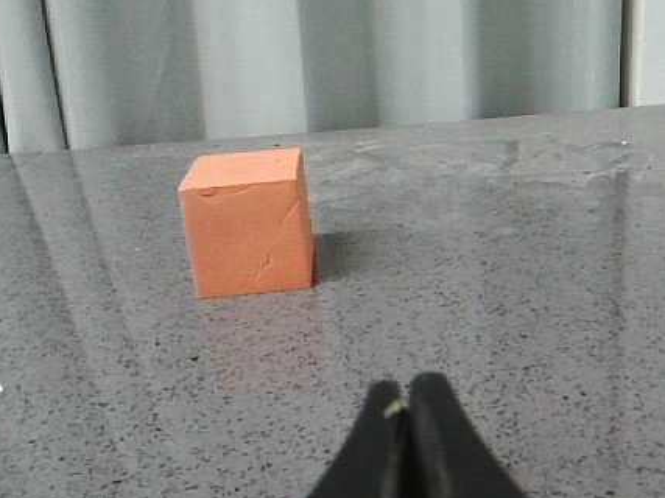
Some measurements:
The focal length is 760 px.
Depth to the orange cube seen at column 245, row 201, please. 15.4 inches
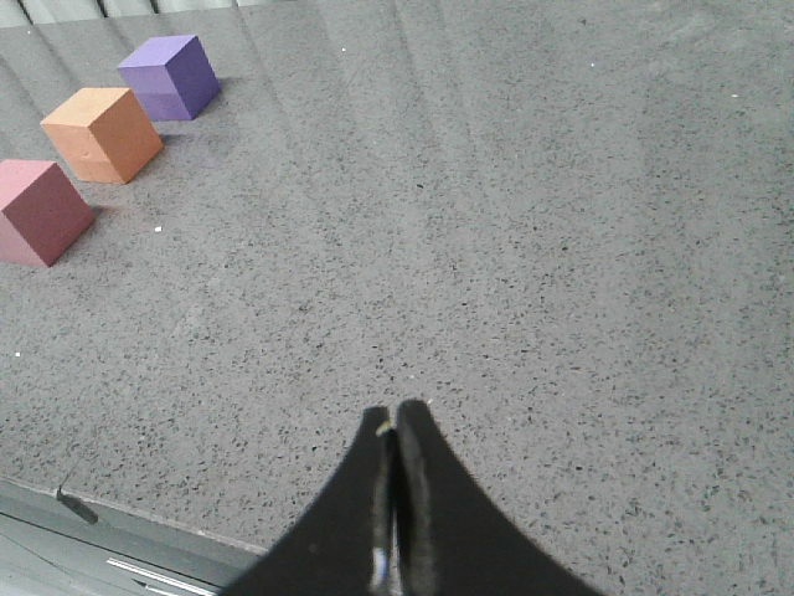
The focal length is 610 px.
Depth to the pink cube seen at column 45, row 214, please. 18.7 inches
